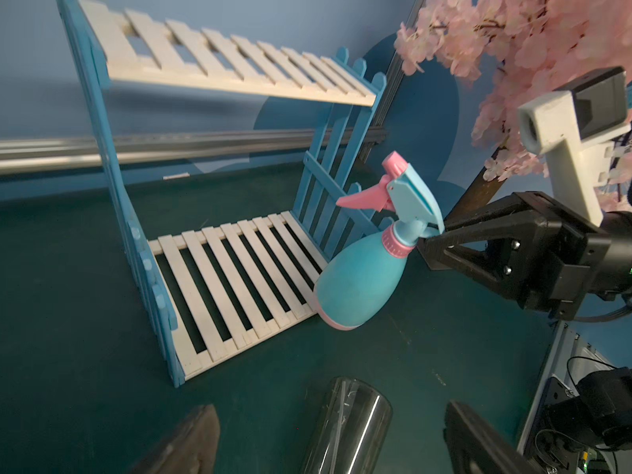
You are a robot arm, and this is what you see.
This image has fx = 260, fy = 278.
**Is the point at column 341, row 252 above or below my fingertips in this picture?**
In the picture, the point at column 341, row 252 is above the fingertips.

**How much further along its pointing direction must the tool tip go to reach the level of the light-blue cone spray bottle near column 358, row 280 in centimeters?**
17.7 centimeters from the fingertips.

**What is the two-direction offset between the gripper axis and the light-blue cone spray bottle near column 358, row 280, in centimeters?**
Go 2.9 centimeters right and 6.2 centimeters down.

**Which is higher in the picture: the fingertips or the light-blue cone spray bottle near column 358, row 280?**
In the picture, the light-blue cone spray bottle near column 358, row 280 appears higher than the fingertips.

